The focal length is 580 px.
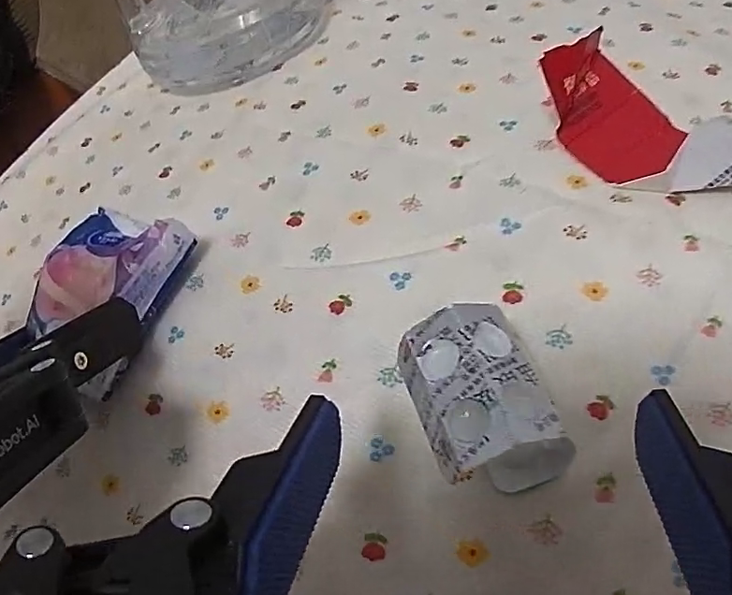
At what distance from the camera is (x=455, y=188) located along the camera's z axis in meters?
0.207

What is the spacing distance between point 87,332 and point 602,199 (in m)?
0.177

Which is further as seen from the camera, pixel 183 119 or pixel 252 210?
pixel 183 119

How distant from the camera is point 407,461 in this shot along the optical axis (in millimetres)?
153

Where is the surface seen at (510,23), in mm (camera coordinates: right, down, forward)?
(71, -143, 270)

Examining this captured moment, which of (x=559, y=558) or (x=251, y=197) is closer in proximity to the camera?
(x=559, y=558)

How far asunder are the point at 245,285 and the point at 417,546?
11.0 centimetres

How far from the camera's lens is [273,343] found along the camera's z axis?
0.187 m

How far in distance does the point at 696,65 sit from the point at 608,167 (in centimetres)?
8.6

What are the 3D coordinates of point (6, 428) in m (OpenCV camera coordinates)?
(-0.078, 0.028, 0.103)

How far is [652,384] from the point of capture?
145mm

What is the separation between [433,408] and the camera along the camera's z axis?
0.415ft

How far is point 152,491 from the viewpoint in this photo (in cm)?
16.6

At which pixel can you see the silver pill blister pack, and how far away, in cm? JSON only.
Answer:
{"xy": [479, 406], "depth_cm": 12.0}

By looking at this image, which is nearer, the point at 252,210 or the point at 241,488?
the point at 241,488

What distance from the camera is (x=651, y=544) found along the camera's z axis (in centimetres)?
12.1

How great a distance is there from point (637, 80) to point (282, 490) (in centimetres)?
22.6

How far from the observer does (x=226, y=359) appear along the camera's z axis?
0.616 ft
